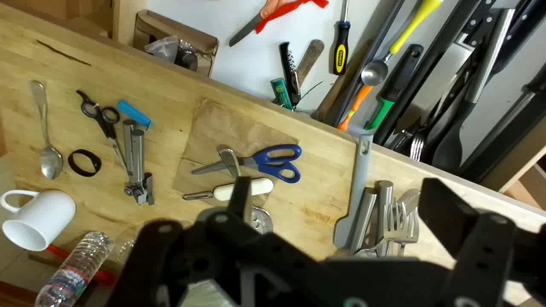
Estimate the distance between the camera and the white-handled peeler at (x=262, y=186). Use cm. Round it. ~54 centimeters
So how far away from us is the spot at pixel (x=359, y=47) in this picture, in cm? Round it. ~58 centimeters
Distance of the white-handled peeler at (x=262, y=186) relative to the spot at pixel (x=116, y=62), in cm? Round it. ~29 centimeters
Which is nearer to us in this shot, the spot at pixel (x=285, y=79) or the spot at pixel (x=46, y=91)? the spot at pixel (x=46, y=91)
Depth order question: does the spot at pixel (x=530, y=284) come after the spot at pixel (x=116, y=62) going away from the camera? no
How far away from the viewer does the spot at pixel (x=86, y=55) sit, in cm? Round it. ~46 centimeters
